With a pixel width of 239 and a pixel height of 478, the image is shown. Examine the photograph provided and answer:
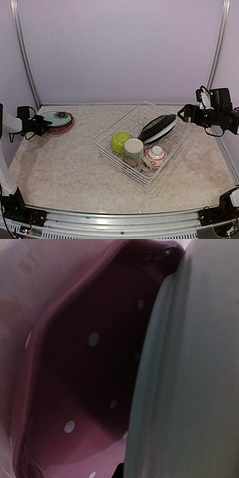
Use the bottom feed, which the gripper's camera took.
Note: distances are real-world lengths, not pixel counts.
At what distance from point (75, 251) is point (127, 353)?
0.197ft

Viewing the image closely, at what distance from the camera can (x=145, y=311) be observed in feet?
0.38

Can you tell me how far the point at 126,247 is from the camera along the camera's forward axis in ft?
0.30

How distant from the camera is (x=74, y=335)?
0.09 metres

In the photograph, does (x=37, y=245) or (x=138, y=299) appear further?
(x=138, y=299)

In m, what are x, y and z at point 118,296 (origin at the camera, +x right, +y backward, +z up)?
(-0.001, -0.101, 0.030)

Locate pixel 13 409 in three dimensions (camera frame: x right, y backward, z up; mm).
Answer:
(-45, -81, -21)

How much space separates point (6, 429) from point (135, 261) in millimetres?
98

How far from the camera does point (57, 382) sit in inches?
3.59

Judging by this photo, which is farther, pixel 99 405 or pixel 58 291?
pixel 99 405

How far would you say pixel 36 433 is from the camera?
0.09 meters

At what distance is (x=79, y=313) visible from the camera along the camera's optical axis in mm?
90

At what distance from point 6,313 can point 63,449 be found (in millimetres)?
71

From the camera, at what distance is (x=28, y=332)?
0.265 ft

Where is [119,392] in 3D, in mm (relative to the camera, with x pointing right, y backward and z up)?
(0, -121, -19)

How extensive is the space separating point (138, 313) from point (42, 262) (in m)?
0.06

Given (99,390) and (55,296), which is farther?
(99,390)

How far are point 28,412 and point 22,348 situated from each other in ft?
0.09

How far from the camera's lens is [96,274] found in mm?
90

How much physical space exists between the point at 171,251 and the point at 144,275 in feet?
0.06

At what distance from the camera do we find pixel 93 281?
0.09 m
